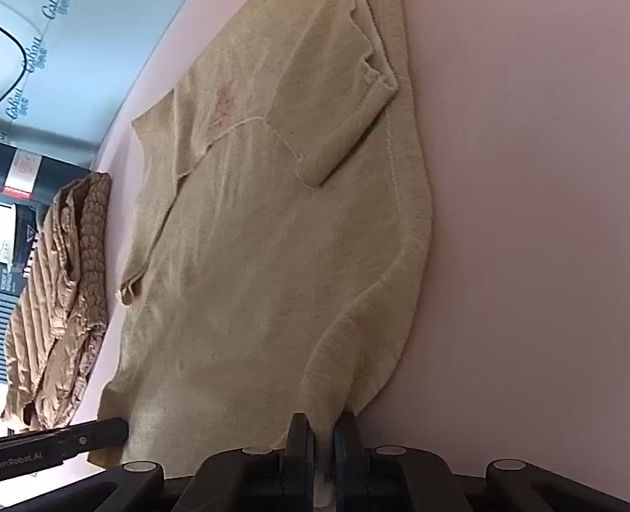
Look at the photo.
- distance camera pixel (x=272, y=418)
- around 0.203 meters
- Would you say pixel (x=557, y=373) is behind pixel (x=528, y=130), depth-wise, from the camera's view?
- no
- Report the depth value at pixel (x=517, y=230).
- around 0.146 meters
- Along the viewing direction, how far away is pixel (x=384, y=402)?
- around 0.168 meters
